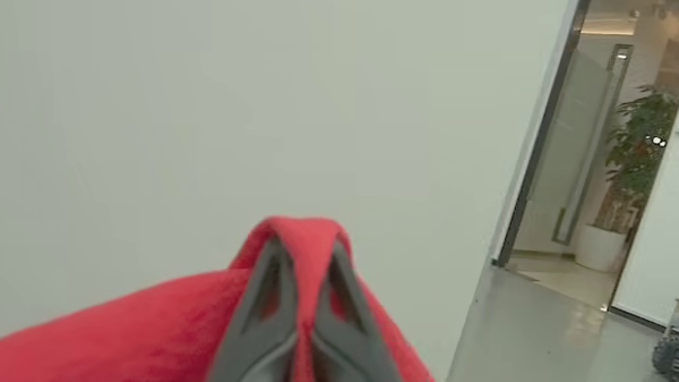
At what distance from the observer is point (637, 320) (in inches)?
139.63

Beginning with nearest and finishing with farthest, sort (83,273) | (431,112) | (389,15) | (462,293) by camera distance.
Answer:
(83,273), (389,15), (431,112), (462,293)

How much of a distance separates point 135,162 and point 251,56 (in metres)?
0.195

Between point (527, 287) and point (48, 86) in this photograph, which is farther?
point (527, 287)

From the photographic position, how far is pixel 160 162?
641 mm

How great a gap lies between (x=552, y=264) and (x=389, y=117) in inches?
152.88

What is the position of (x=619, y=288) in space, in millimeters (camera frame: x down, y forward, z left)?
(618, 3620, -1756)

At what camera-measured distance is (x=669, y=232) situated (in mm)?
3458

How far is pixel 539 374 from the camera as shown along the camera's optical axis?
92.96 inches

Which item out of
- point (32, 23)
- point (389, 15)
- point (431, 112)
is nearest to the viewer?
point (32, 23)

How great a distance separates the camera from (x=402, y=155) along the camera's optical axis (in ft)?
2.991

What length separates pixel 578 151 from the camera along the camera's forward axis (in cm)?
431.1

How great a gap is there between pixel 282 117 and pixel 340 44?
0.131 m

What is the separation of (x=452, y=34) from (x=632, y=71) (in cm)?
368.3

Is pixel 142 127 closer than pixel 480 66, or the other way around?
pixel 142 127

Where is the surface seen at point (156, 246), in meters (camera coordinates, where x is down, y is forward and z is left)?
(0.069, 0.665, 0.226)

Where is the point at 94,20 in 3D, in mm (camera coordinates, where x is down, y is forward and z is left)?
(-176, 556, 252)

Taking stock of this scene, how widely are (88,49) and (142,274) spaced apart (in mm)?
272

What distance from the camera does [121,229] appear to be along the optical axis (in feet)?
2.067

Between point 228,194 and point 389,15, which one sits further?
point 389,15

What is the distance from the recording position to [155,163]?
640 millimetres

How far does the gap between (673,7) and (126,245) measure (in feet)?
13.734

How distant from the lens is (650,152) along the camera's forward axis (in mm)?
3923
